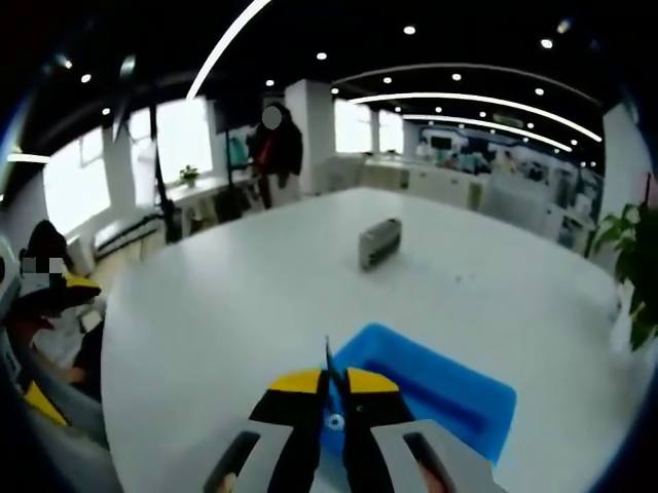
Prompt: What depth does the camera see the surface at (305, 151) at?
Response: 349.8cm

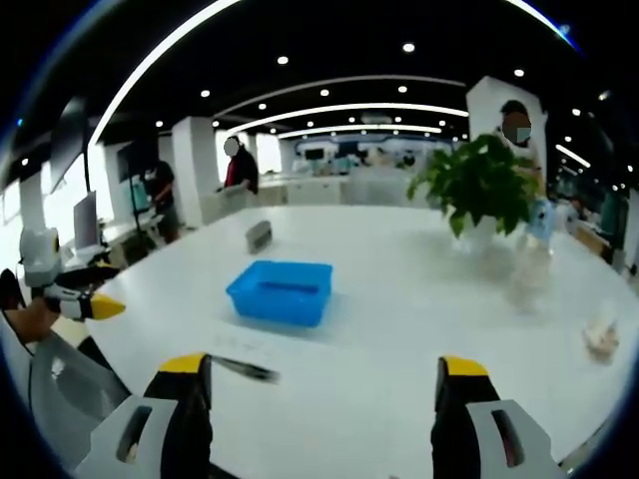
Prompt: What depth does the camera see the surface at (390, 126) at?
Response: 434.2cm

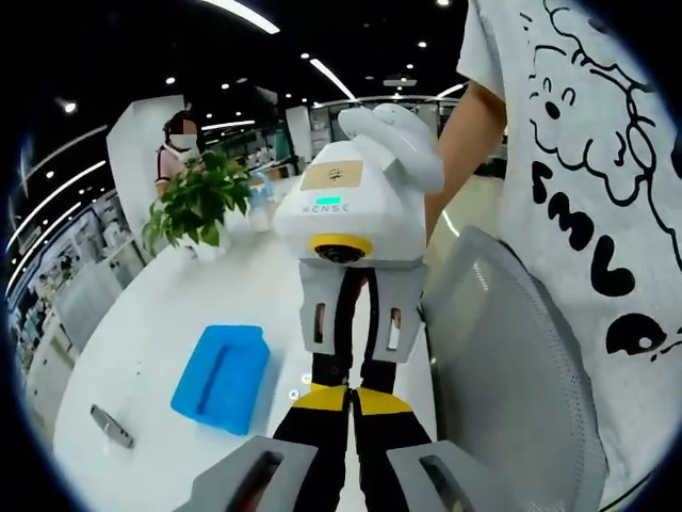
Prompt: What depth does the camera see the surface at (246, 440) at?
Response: 21.9cm

